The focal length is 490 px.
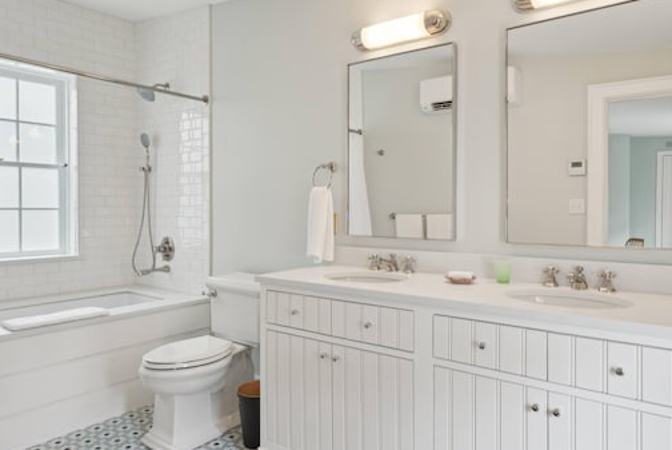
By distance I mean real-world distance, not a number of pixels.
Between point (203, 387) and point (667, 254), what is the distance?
216 cm

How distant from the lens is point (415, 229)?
242cm

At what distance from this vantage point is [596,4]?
1912mm

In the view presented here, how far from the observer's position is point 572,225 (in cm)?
198

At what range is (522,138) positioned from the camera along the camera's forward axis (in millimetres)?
2081

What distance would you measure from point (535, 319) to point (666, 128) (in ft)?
3.05

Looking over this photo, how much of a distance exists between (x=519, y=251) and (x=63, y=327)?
2372 mm

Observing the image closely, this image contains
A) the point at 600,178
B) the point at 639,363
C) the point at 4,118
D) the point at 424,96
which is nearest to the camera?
the point at 639,363

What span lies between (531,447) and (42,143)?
3478 mm

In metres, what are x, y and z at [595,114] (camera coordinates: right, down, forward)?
(1.04, -0.44, 1.90)

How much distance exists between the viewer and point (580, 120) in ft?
6.37

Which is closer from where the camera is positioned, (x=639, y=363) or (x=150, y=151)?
(x=639, y=363)

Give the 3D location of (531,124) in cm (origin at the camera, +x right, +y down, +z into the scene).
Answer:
(84, -43, 206)

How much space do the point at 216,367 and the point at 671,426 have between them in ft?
6.42

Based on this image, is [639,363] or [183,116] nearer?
[639,363]

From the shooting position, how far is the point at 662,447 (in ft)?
4.34

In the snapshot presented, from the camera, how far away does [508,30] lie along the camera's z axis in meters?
2.10

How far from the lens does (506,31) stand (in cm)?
212

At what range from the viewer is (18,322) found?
256 cm

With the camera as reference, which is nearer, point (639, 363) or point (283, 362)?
point (639, 363)

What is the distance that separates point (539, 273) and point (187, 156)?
250 cm

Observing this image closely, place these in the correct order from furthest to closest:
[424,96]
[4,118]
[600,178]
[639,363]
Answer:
[4,118]
[424,96]
[600,178]
[639,363]

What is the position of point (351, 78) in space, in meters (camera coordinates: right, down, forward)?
(0.08, -0.79, 2.61)
